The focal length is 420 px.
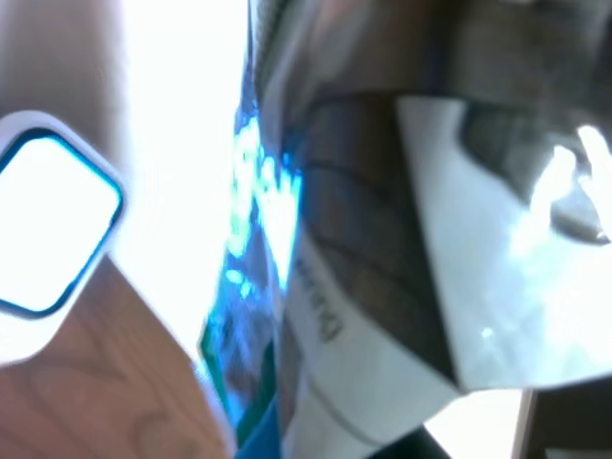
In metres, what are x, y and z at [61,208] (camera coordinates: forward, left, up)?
(0.224, 0.127, 0.011)

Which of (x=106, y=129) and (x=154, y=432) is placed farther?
(x=154, y=432)

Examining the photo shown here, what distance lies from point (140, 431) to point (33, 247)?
244 mm

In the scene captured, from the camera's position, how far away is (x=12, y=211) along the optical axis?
0.202 m

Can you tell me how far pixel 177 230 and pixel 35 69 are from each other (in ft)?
0.438

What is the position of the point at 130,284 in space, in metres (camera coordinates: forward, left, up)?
(0.389, 0.160, -0.051)

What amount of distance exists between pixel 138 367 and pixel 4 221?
0.229m

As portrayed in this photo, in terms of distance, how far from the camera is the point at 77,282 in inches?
9.32

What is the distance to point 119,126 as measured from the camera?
0.263 metres

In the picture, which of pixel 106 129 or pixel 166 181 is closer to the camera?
pixel 106 129

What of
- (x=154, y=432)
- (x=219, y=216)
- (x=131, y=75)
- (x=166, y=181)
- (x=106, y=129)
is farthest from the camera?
(x=154, y=432)

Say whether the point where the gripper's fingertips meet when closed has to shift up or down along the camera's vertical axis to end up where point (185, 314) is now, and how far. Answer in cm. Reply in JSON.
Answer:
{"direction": "down", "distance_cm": 4.8}

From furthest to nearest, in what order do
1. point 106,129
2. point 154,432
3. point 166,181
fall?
point 154,432 → point 166,181 → point 106,129

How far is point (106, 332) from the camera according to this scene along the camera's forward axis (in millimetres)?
356

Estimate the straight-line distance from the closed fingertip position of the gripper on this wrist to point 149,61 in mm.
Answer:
204

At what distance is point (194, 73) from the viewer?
0.759 ft

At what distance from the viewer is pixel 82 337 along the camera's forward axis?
13.08 inches

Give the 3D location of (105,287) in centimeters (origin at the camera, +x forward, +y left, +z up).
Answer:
(36.1, 17.0, -4.9)

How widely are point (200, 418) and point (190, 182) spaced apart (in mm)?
315

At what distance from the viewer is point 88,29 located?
22.7 centimetres

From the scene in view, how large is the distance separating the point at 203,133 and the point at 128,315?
209 mm

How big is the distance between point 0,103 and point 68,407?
8.46 inches

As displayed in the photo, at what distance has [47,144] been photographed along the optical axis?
21.4 cm

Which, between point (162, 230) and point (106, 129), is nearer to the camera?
point (106, 129)

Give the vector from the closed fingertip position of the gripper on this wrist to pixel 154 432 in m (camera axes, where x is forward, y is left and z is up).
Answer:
(0.305, 0.148, -0.158)

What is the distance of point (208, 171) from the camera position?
0.278 metres
